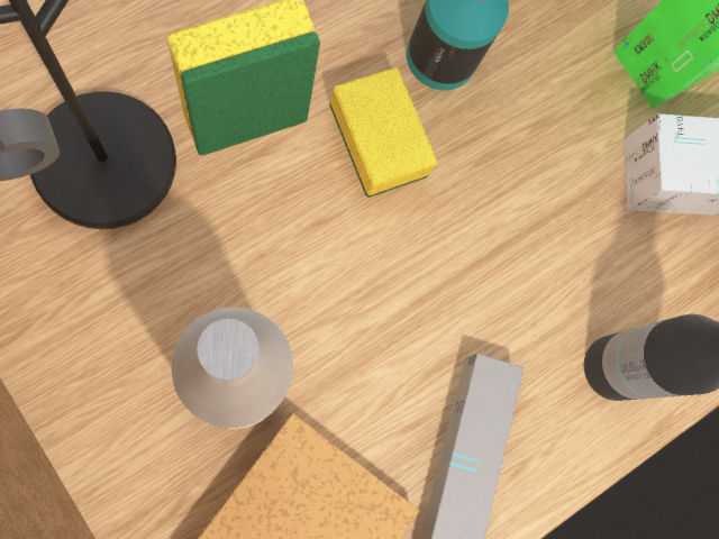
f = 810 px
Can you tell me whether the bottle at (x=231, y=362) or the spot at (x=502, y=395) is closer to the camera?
The bottle at (x=231, y=362).
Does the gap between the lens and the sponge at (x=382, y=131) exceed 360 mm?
Yes.
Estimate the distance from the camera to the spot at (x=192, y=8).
Roughly 752 mm.
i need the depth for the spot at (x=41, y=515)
Roughly 552 mm.
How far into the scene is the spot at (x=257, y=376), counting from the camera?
Roughly 466 mm.
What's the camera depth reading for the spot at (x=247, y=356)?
Roughly 399 mm.
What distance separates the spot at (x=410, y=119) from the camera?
Roughly 716 mm.
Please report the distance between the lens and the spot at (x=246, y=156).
Roughly 731 mm.
